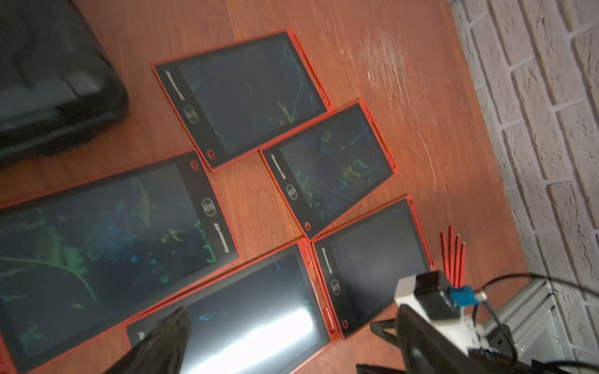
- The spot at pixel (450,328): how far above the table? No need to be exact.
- about 13cm
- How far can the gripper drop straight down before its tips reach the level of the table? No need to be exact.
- about 19cm
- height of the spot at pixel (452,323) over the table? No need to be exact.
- about 13cm
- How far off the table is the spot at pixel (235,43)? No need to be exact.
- about 0cm
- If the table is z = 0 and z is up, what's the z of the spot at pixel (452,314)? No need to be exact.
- about 14cm
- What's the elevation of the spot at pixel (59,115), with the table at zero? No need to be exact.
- about 6cm
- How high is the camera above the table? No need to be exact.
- about 28cm
